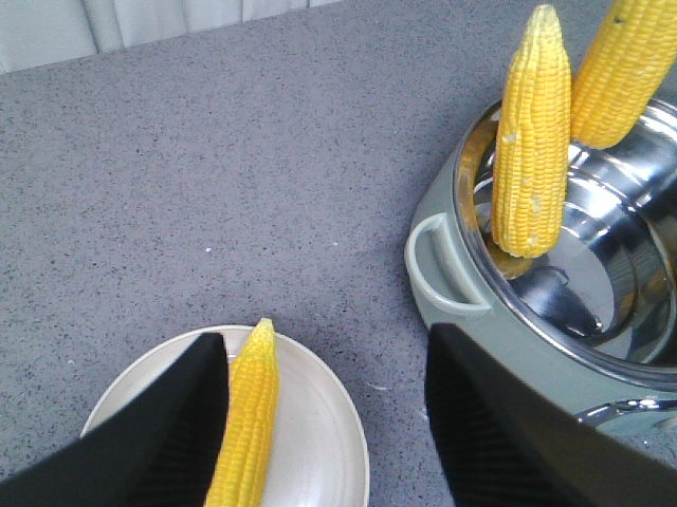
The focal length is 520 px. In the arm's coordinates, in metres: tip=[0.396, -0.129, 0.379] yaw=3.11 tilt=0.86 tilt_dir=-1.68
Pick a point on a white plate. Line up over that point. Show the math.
White plate: pixel (318, 467)
Going straight down, the gripper lands at: (277, 458)
Error right in the picture: about 0.029 m
Error up in the picture: about -0.005 m
Picture right, in the arm's axes = (cos(yaw), sin(yaw)) = (cos(3.11), sin(3.11)) = (-1.000, 0.032)
Picture up, in the arm's axes = (-sin(yaw), cos(yaw)) = (-0.032, -1.000)
Move = error right * picture right + error up * picture up = 0.029 * (-1.000, 0.032) + (-0.005) * (-0.032, -1.000) = (-0.029, 0.006) m
Target = tip + move = (0.396, -0.129) + (-0.029, 0.006) = (0.367, -0.123) m
Distance to move = sqrt((-0.029)^2 + 0.006^2) = 0.030 m
Lined up before the move (within 0.02 m)? 0.030 >= 0.02, so no
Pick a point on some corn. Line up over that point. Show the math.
Corn: pixel (628, 58)
Going straight down, the gripper lands at: (277, 458)
Error right in the picture: about 0.205 m
Error up in the picture: about 0.224 m
Picture right, in the arm's axes = (cos(yaw), sin(yaw)) = (cos(3.11), sin(3.11)) = (-1.000, 0.032)
Picture up, in the arm's axes = (-sin(yaw), cos(yaw)) = (-0.032, -1.000)
Move = error right * picture right + error up * picture up = 0.205 * (-1.000, 0.032) + 0.224 * (-0.032, -1.000) = (-0.212, -0.217) m
Target = tip + move = (0.396, -0.129) + (-0.212, -0.217) = (0.184, -0.346) m
Distance to move = sqrt((-0.212)^2 + (-0.217)^2) = 0.303 m
Lined up before the move (within 0.02 m)? 0.303 >= 0.02, so no
